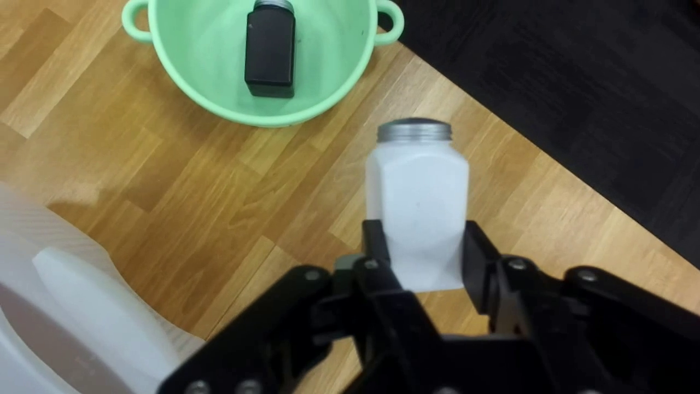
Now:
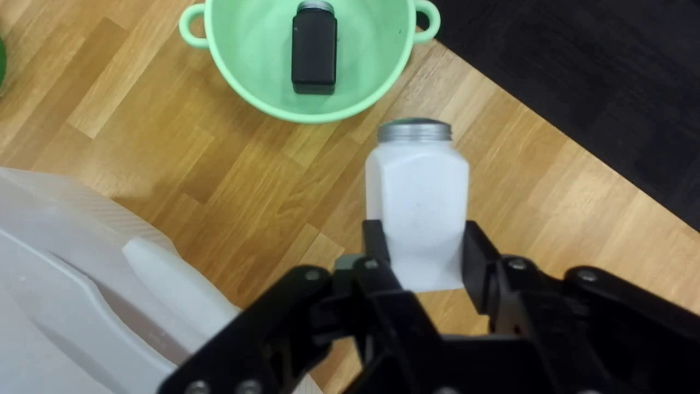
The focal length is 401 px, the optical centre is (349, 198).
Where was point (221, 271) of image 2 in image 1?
[165, 286]
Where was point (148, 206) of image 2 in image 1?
[86, 213]
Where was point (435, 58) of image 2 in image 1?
[402, 64]
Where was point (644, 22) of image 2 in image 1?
[621, 46]
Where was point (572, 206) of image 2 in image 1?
[545, 222]
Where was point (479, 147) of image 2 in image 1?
hidden
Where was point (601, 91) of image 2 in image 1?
[580, 111]
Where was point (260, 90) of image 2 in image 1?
[214, 91]
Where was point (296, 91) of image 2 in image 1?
[253, 93]
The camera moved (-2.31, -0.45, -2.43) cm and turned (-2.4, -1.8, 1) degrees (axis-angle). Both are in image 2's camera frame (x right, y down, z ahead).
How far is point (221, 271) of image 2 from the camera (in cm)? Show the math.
Match in image 1: (165, 286)
Lens distortion: small
Without the rotation = (165, 286) rotated by (2.4, 1.8, -1) degrees = (183, 270)
Shift in x = 183 - 221 = -38 px
Pixels from centre = 183 - 349 = -166 px
Depth = (focal length * move right - pixels from centre * move ahead) / shift = (401 * (-2.31) - (-166) * (-2.43)) / (-38) = (-926.31 - 403.38) / (-38) = -1329.69 / (-38) = 35.0 cm
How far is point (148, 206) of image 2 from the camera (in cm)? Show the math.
Match in image 1: (86, 213)
Lens distortion: small
Without the rotation = (86, 213) rotated by (2.4, 1.8, -1) degrees = (104, 200)
Shift in x = 104 - 148 = -44 px
Pixels from centre = 104 - 349 = -245 px
Depth = (focal length * move right - pixels from centre * move ahead) / shift = (401 * (-2.31) - (-245) * (-2.43)) / (-44) = (-926.31 - 595.35) / (-44) = -1521.66 / (-44) = 34.6 cm
